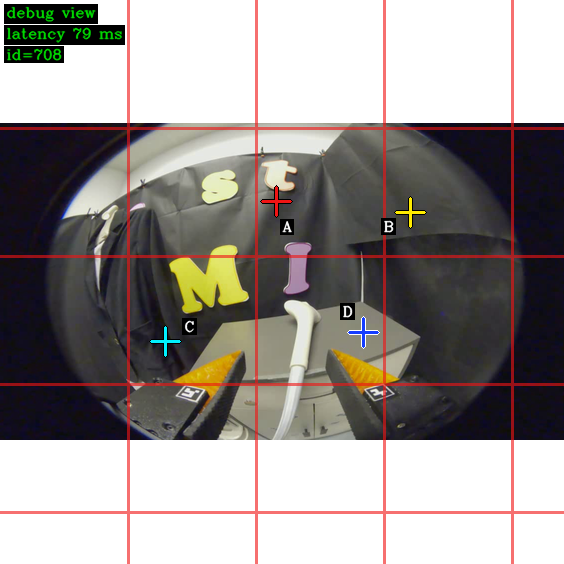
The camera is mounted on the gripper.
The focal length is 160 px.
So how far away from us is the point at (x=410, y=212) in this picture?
I'd estimate 305 millimetres.
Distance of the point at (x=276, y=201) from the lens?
695 millimetres from the camera.
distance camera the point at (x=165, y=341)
Around 622 millimetres.
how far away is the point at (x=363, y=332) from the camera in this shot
Roughly 326 millimetres.
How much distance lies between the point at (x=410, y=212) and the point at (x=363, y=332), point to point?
419 millimetres
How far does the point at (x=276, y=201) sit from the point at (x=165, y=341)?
My estimate is 1002 millimetres.
